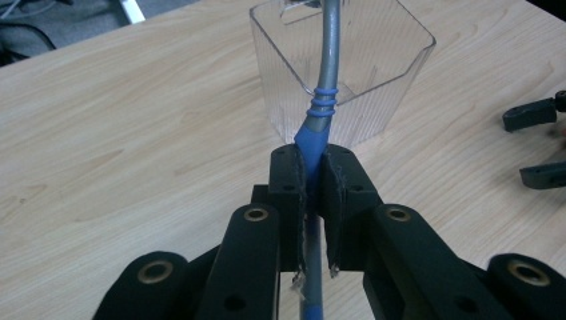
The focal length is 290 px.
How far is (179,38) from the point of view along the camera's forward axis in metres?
0.371

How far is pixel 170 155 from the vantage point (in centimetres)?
28.0

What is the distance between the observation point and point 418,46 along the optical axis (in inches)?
8.66

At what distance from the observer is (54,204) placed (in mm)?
254

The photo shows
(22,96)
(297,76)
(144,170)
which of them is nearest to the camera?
(297,76)

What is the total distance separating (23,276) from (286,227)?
0.849 ft

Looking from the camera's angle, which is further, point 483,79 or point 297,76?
point 483,79

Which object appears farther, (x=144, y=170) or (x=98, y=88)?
(x=98, y=88)

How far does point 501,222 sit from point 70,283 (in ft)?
1.164

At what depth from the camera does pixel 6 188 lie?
10.30 inches

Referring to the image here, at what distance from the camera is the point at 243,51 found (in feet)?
1.169

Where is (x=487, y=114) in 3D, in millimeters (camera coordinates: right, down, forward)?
(219, -50, 307)

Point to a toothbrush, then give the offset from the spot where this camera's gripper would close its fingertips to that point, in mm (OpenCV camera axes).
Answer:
[327,74], offset (5, -36, -18)

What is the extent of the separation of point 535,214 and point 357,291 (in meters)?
0.175

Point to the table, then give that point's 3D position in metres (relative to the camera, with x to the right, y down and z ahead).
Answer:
(135, 134), at (-0.150, -0.027, 0.293)

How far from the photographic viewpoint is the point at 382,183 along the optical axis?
0.265 metres

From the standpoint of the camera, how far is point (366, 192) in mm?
78

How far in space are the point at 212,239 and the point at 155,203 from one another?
0.063 metres

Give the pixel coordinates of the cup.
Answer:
[374,80]

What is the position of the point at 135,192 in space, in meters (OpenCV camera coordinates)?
(-0.133, 0.029, 0.260)
